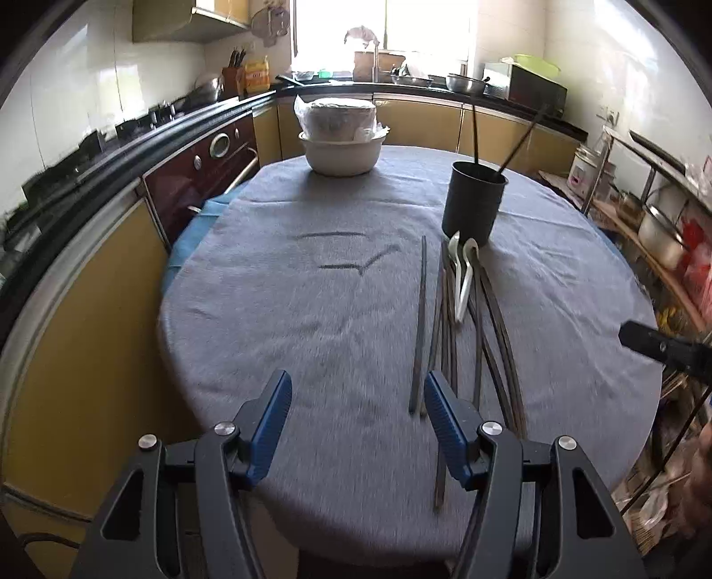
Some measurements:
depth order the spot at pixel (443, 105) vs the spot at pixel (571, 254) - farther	spot at pixel (443, 105)
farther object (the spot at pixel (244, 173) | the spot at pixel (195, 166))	spot at pixel (244, 173)
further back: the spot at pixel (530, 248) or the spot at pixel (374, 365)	spot at pixel (530, 248)
